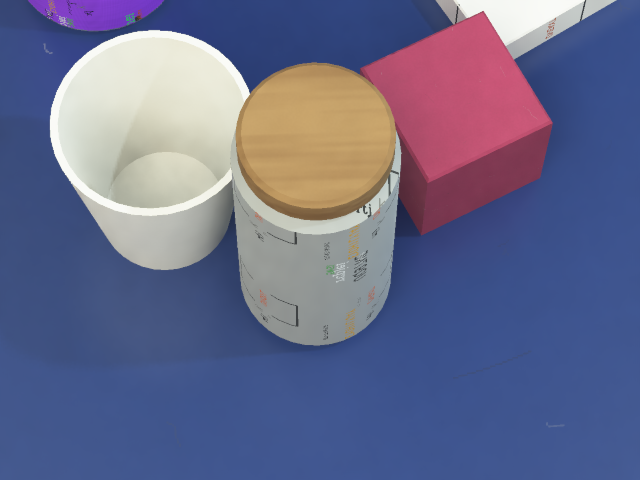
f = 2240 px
Could you estimate how far the block @ (460, 121) is from the camera? Measure in cm. Reply in plain English.
Its depth is about 89.5 centimetres.
How far would I have to move to get from the block @ (460, 121) to the cup @ (152, 143) in a straight line? Measure in cm. Reply in plain English.
I get 13.5 centimetres.
Give me the range from the camera to the cup @ (152, 143). Measure in cm. Reply in plain English.
About 94.1 centimetres from the camera.
In three-dimensional space, how far apart are the surface at (538, 120) and the jar @ (315, 202)? Measure in cm. Reply in plain English.
Looks like 14.5 centimetres.
